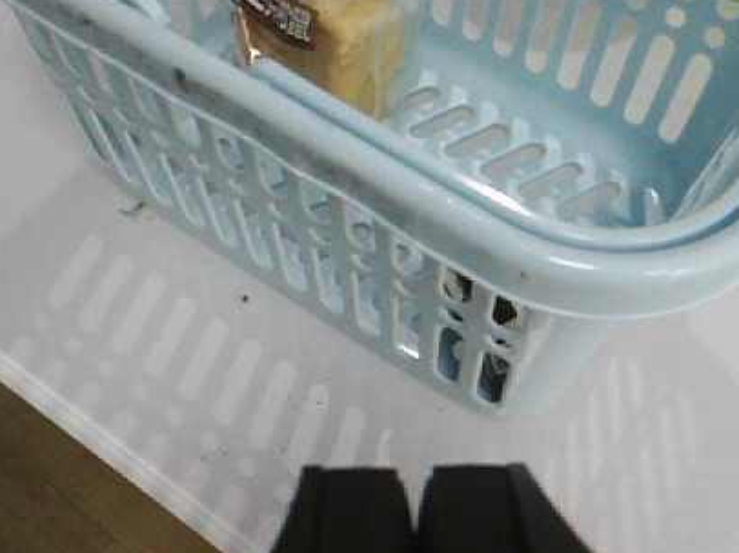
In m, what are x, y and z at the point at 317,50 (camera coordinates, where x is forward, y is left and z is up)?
(0.395, 0.023, 0.099)

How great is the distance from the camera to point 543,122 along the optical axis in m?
0.469

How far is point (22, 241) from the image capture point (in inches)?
17.21

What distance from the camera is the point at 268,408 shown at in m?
0.395

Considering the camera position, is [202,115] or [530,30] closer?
[202,115]

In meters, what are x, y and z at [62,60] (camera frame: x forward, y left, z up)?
(0.350, 0.117, 0.082)

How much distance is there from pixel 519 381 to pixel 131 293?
19.1 cm

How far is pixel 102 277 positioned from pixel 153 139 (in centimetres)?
9.4

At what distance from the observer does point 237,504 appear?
374 millimetres

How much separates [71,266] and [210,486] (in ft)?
0.426

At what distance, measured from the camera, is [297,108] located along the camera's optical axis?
23.9 cm

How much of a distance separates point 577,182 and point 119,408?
0.246 meters

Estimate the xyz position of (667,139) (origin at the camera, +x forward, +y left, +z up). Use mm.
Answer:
(437, -146, 67)

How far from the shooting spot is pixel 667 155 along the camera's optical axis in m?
0.440

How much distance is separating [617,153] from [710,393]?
13.1 cm

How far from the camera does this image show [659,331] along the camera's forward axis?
0.417 meters

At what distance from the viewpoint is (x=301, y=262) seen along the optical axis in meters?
0.395

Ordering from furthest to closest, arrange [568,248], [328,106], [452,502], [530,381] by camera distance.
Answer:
[530,381] > [328,106] > [568,248] > [452,502]

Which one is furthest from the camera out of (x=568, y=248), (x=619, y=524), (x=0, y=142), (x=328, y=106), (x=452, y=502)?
(x=0, y=142)

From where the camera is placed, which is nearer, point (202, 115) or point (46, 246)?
point (202, 115)

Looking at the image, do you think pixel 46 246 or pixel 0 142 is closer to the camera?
pixel 46 246

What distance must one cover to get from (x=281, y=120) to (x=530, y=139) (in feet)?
0.832

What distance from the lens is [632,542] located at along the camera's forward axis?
1.206 ft
